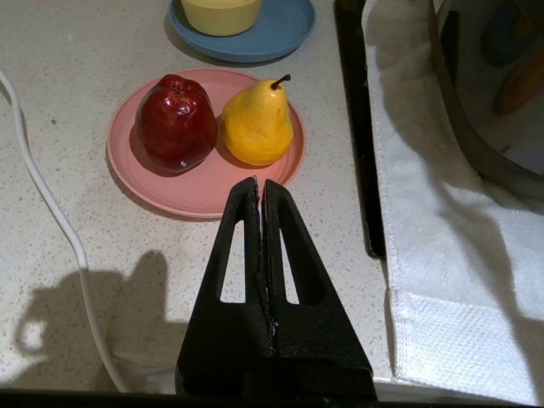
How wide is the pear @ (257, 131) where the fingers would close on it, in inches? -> approximately 2.4in
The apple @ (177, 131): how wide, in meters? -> approximately 0.069m
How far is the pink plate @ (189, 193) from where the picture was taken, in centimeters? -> approximately 34.0cm
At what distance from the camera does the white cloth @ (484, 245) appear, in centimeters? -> approximately 32.1cm
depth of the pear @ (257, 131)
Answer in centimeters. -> approximately 32.6cm
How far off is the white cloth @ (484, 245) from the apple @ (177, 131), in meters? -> approximately 0.287m
